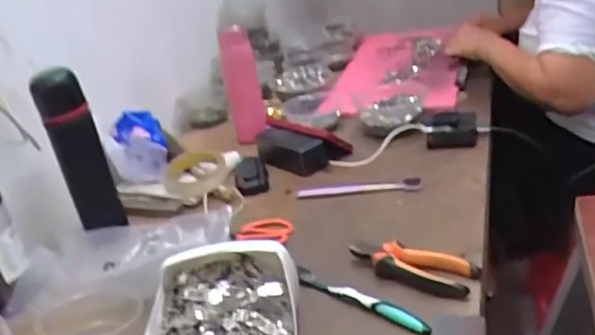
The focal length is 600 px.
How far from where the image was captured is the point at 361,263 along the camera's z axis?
2.322 ft

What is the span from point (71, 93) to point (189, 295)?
373 millimetres

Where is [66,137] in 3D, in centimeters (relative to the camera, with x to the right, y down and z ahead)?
(-31.8, -4.2, 82.4)

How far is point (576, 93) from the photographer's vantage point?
41.22 inches

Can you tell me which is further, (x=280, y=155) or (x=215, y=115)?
(x=215, y=115)

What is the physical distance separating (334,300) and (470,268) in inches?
5.98

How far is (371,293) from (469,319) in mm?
113

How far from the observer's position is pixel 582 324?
82.9 cm

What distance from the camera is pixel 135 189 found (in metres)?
0.986

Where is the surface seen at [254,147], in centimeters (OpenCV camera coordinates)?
(-8.2, -3.8, 113.3)

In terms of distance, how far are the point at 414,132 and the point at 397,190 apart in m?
0.178

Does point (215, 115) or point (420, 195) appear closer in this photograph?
point (420, 195)

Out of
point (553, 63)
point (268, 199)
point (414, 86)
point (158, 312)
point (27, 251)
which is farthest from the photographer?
point (414, 86)

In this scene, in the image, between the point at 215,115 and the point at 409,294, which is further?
the point at 215,115

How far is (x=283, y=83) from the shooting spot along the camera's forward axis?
1258 mm

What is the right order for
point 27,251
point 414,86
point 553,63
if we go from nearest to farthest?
point 27,251
point 553,63
point 414,86

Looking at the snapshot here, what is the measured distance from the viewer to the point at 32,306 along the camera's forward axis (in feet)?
2.316

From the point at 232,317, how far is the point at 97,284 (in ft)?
0.625

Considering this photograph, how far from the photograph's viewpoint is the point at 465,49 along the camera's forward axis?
1.247 meters

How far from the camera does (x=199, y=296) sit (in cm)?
61.1

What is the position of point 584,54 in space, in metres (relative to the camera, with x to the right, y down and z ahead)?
(0.483, -0.190, 1.010)

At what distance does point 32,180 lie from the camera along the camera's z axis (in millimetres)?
820

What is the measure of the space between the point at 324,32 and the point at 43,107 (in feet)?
2.860
